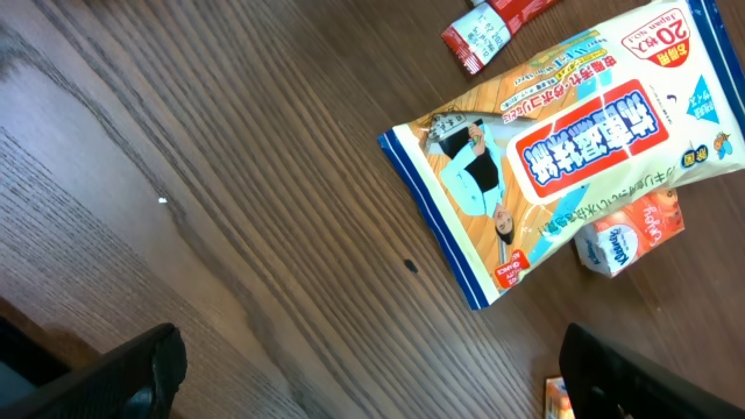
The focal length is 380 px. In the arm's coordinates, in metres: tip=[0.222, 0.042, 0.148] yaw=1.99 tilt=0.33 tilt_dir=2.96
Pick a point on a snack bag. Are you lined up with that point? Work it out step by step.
Snack bag: pixel (601, 126)
Spot straight below the gripper: (325, 217)
Error right in the image ≈ 0.169 m
Error up in the image ≈ 0.062 m
Image right, in the arm's axes = (cos(yaw), sin(yaw)) = (cos(1.99), sin(1.99)) = (-0.407, 0.913)
Image up, in the arm's axes = (-sin(yaw), cos(yaw)) = (-0.913, -0.407)
Move = error right * image right + error up * image up = 0.169 * (-0.407, 0.913) + 0.062 * (-0.913, -0.407) = (-0.125, 0.129) m
Goal = tip + move = (0.222, 0.042) + (-0.125, 0.129) = (0.097, 0.171) m
Distance to move = sqrt((-0.125)^2 + 0.129^2) = 0.180 m
Lined up (within 0.02 m)? 0.180 >= 0.02, so no
